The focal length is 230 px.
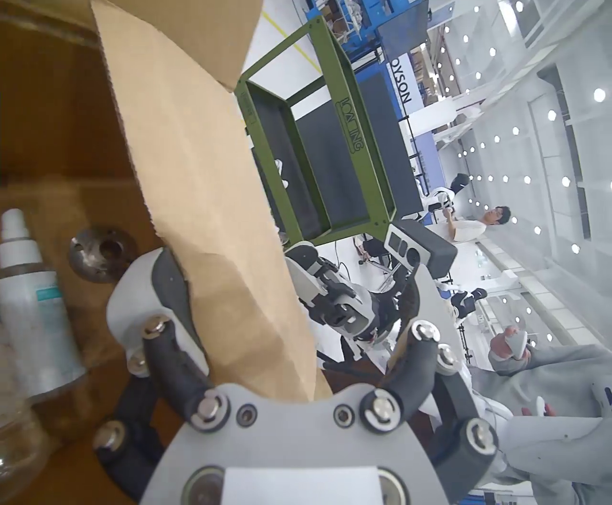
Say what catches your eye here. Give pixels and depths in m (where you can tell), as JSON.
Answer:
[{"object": "clear plastic bottle", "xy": [14, 431]}, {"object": "round metal flange", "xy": [103, 251], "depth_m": 0.213}, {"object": "white bottle", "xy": [28, 306]}]

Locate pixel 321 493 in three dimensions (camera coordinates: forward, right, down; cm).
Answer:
(4.3, 0.5, 4.8)

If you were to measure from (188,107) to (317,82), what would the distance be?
3.448 ft

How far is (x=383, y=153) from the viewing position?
1.212 meters

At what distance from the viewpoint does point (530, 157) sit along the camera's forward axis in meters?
4.429

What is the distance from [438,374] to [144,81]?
19.5 centimetres

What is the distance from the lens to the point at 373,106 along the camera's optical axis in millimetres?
1175

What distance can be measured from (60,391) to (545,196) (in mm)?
6874

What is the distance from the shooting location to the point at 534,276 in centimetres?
461.4

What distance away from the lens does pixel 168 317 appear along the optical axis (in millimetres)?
82

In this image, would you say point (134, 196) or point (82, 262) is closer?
point (82, 262)

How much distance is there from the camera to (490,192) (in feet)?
18.927

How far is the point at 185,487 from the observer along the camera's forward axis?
0.046 metres

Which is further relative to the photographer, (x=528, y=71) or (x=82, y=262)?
(x=528, y=71)

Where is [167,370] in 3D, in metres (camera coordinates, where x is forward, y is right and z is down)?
(0.068, -0.040, 0.035)

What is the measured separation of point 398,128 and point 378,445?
1.403m

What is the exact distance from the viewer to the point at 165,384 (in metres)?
0.066

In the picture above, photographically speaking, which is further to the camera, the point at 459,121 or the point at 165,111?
the point at 459,121
